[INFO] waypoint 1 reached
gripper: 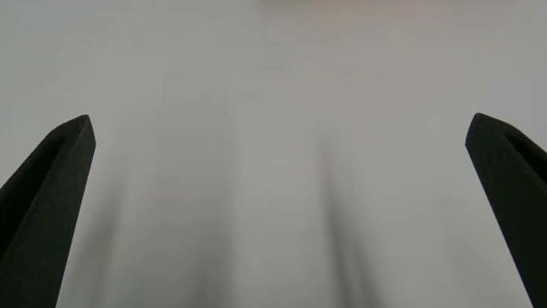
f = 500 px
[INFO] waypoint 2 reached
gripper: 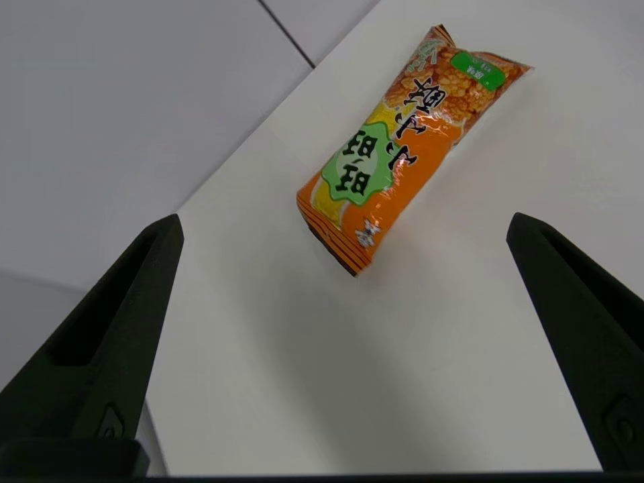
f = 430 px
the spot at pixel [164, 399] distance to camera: 46.4 centimeters
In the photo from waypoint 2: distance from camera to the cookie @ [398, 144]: 35.7 centimeters
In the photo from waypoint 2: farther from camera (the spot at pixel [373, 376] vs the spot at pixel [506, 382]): The spot at pixel [373, 376]
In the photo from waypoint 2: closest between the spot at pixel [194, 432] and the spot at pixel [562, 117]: The spot at pixel [562, 117]
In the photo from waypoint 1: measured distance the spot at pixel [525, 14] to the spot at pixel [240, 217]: 30.6 centimeters
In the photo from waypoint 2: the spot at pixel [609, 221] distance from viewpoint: 30.3 centimeters
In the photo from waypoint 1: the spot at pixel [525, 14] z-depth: 39.9 centimeters
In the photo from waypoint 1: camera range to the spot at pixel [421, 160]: 26.6 centimeters
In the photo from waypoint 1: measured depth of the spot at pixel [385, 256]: 21.8 centimeters
